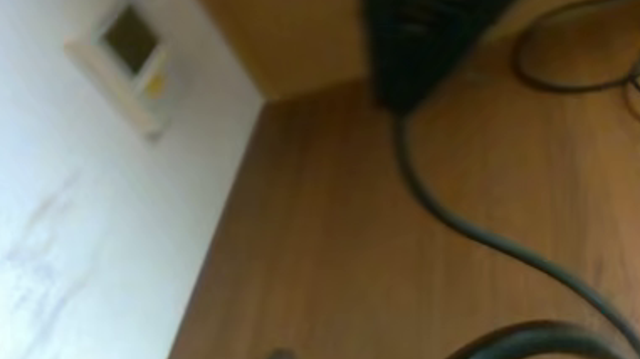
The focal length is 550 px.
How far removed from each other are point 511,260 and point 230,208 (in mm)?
370

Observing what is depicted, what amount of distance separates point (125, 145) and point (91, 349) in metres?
0.201

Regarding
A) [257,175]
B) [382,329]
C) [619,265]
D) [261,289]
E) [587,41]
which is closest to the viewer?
[619,265]

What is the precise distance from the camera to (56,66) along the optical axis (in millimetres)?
525

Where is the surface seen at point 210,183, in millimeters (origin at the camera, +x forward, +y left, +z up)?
(693, 131, -5)

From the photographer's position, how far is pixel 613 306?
1.267 ft

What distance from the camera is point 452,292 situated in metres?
0.463

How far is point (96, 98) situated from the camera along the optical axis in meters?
0.559

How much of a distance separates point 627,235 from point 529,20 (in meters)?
0.367

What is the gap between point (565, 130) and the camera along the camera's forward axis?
53.3 centimetres

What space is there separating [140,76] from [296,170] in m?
0.209

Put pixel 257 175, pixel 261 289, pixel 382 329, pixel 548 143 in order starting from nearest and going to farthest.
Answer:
1. pixel 382 329
2. pixel 548 143
3. pixel 261 289
4. pixel 257 175

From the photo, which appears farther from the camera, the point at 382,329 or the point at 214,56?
the point at 214,56

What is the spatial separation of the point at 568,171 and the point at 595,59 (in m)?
0.174

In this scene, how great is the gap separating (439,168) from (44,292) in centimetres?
38.1

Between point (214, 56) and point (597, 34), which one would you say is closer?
point (597, 34)

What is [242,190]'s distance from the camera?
0.720 metres

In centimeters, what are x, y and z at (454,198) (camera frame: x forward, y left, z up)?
(53.9, -13.6, -2.0)

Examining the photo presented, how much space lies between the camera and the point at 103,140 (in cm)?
55.6

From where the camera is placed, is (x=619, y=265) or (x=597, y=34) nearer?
(x=619, y=265)

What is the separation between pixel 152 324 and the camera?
1.832 feet

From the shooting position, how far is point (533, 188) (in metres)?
0.501

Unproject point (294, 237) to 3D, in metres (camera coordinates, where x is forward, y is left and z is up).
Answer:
(0.610, 0.026, -0.064)
